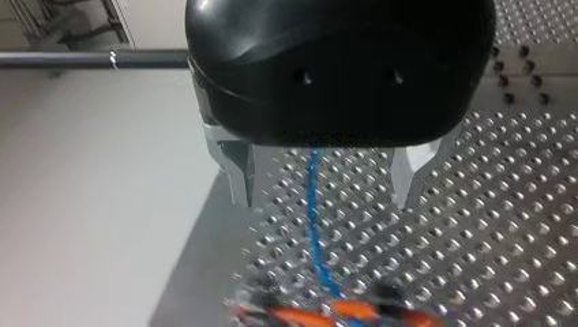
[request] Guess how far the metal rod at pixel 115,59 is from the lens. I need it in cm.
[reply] 61.7 centimeters
